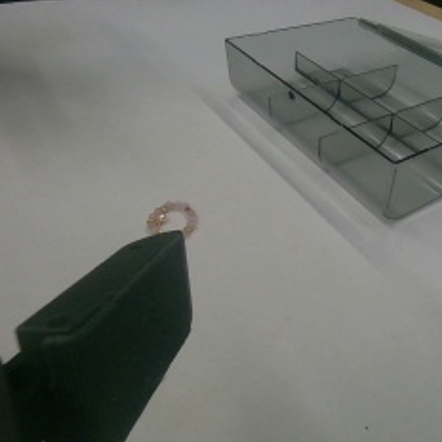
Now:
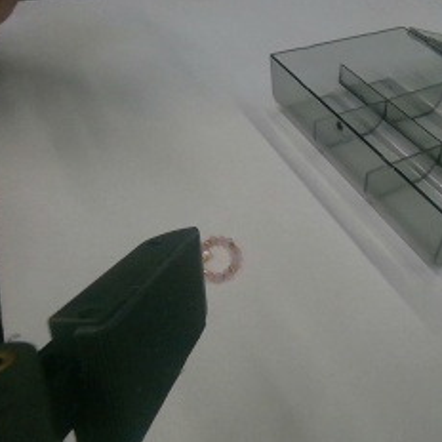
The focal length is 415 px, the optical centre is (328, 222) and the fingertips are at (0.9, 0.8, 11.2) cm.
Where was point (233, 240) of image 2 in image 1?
[189, 205]
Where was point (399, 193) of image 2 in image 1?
[354, 160]
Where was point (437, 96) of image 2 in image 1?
[389, 80]
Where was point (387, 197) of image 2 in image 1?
[343, 165]
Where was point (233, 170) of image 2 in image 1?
[190, 147]
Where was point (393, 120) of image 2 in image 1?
[347, 100]
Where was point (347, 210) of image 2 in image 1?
[304, 179]
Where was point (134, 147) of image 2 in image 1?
[89, 130]
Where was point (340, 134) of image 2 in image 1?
[293, 105]
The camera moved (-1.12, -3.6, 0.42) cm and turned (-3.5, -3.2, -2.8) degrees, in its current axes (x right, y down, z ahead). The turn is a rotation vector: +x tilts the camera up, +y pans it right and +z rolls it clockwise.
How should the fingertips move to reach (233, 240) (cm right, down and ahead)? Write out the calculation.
Match in image 1: (189, 205)
Lens distortion: small
With the camera's turn undone = (189, 205) rotated by (3.5, 3.2, 2.8) degrees = (215, 174)
Shift in y = 174 − 240 = -66 px
Pixels from centre = 174 − 222 = -48 px
Depth = (focal length × move down − pixels from centre × move ahead) / shift = (415 × (-3.6) − (-48) × 0.42) / (-66) = (-1494 − (-20.16)) / (-66) = -1473.84 / (-66) = 22.3 cm
Right of the camera = (x − centre x) × depth / focal length = (233 − 328) × 22.3 / 415 = -5.1 cm
Down from the camera = (y − centre y) × depth / focal length = (240 − 222) × 22.3 / 415 = 1.0 cm
From the fingertips = (right, down, depth) − fingertips = (-5.1, 1.0, 22.3) − (0.9, 0.8, 11.2) = (-6.0, 0.2, 11.1) cm
If I closed now, would that point be between the fingertips? no
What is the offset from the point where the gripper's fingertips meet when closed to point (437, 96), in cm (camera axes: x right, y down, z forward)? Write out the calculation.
Match in image 1: (389, 80)
Lens distortion: small
With the camera's turn undone = (389, 80) rotated by (3.5, 3.2, 2.8) degrees = (422, 53)
Shift in y = 53 − 96 = -43 px
Pixels from centre = 53 − 222 = -169 px
Depth = (focal length × move down − pixels from centre × move ahead) / shift = (415 × (-3.6) − (-169) × 0.42) / (-43) = (-1494 − (-70.98)) / (-43) = -1423.02 / (-43) = 33.1 cm
Right of the camera = (x − centre x) × depth / focal length = (437 − 328) × 33.1 / 415 = 8.7 cm
Down from the camera = (y − centre y) × depth / focal length = (96 − 222) × 33.1 / 415 = -10.0 cm
From the fingertips = (right, down, depth) − fingertips = (8.7, -10.0, 33.1) − (0.9, 0.8, 11.2) = (7.8, -10.8, 21.9) cm
If I closed now, would that point be between the fingertips? no
